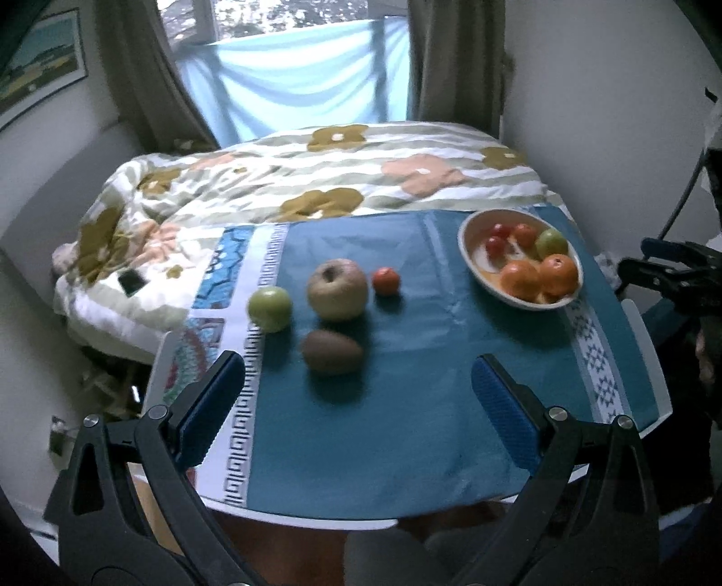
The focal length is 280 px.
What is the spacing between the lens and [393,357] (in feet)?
0.97

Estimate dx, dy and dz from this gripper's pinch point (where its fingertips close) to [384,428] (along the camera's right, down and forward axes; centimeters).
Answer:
(2.5, 11.6, 11.4)

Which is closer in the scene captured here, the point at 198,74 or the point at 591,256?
the point at 591,256

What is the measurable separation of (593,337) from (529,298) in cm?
13.2

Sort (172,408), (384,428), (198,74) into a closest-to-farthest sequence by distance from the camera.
(172,408), (384,428), (198,74)

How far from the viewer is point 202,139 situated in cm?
135.3

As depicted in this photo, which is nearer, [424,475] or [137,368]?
[424,475]

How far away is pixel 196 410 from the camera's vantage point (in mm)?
67

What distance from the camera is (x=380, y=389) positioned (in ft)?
0.90

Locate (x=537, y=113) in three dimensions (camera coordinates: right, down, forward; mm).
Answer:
(828, -756, 926)

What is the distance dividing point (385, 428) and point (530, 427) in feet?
0.70

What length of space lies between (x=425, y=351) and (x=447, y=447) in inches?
4.39

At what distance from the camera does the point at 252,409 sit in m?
0.26

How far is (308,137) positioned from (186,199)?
0.61 m

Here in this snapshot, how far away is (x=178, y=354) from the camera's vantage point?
0.984ft

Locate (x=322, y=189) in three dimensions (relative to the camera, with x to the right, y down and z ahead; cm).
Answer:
(-11.8, -28.2, 86.5)

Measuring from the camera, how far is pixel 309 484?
0.682 ft

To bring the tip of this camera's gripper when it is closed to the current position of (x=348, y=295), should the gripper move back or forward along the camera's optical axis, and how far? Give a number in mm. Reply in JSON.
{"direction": "forward", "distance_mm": 161}

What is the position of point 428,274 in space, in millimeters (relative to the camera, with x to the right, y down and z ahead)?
(94, -2, 371)

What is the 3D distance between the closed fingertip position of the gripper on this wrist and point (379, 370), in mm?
172

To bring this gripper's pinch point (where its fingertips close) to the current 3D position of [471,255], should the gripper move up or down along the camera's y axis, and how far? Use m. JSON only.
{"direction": "up", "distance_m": 0.065}

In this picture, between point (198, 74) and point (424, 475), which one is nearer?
point (424, 475)

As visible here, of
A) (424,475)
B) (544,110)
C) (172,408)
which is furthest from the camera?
(544,110)

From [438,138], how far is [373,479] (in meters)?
1.21

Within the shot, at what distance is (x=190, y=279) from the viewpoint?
0.65 metres

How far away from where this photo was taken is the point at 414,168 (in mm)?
916

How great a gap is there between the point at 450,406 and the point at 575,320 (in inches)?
8.78
